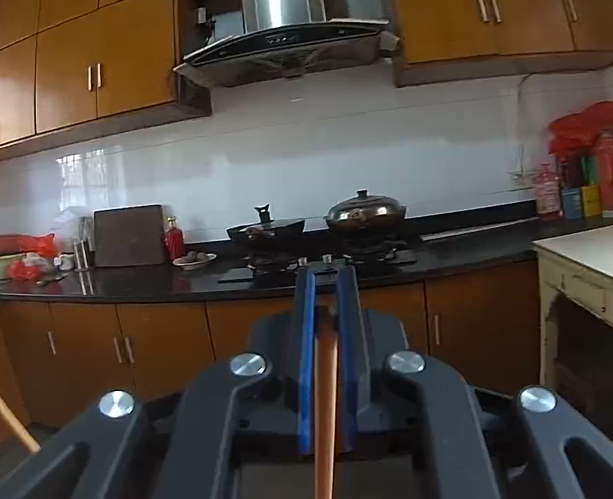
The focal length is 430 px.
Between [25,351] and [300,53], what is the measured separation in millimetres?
1782

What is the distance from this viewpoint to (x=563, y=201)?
5.255 ft

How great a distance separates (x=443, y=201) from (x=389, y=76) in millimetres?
611

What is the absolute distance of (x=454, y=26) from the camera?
53.09 inches

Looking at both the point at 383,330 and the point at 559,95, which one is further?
the point at 559,95

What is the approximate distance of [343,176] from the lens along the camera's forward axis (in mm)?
1848

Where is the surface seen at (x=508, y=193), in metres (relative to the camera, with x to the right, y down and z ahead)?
(0.914, -0.230, 1.765)

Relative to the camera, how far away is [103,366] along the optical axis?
1540 millimetres

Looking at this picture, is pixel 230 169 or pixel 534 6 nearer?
pixel 534 6

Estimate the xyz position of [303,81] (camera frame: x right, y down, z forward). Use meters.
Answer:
(-0.016, -0.751, 1.807)

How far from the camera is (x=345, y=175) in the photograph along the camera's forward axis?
184.5 centimetres

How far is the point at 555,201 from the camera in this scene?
163.0cm

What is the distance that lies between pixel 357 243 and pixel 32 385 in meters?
1.642

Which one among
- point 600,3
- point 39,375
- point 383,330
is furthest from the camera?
point 39,375

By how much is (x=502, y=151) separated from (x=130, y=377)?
184.3cm

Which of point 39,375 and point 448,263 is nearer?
point 448,263

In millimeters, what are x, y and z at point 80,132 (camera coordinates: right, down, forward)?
(-1089, -514, 1771)

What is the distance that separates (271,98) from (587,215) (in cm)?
150.6

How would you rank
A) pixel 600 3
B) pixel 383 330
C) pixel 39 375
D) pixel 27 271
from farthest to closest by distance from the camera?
pixel 27 271, pixel 39 375, pixel 600 3, pixel 383 330

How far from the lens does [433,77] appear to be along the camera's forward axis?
1.622 m

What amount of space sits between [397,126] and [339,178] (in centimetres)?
34.2

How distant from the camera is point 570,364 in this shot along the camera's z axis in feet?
3.457

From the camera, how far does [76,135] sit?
71.75 inches
